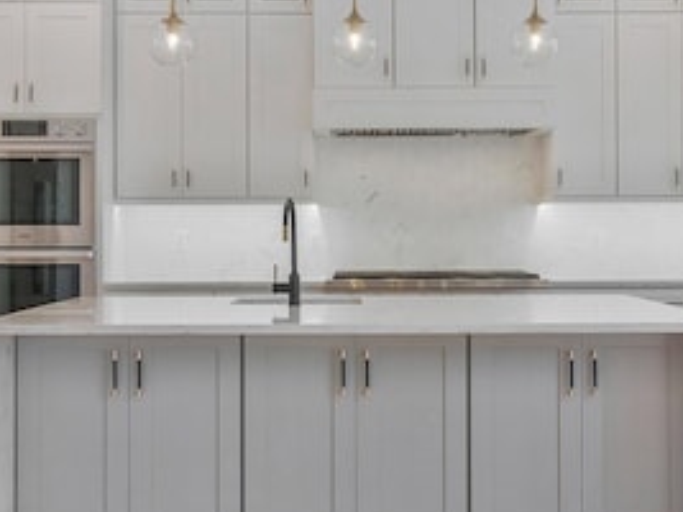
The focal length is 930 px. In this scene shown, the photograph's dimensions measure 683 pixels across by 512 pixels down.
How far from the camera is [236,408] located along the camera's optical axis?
121 inches

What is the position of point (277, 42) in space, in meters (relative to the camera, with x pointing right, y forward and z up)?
(-0.36, 5.23, 1.20)

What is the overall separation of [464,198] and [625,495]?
2786 mm

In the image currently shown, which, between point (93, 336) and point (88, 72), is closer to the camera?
point (93, 336)

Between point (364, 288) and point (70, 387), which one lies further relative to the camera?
point (364, 288)

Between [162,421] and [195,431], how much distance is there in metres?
0.11

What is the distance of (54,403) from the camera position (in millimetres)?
3085

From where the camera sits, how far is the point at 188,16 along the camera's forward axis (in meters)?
5.22

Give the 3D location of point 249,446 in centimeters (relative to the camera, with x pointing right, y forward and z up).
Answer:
(-30, 308, -63)

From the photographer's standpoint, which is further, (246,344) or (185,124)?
(185,124)

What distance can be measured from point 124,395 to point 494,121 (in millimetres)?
2796

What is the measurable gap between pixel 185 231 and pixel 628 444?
3239 millimetres

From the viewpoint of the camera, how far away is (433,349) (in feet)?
10.1

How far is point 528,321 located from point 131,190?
305 centimetres

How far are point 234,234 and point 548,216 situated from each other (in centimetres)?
191

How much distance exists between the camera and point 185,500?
309cm

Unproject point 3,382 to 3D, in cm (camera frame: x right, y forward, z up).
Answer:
(-108, 302, -41)

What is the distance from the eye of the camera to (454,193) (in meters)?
5.62

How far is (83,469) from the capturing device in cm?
308

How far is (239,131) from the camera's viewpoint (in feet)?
17.2

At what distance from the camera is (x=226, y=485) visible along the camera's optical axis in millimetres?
3086
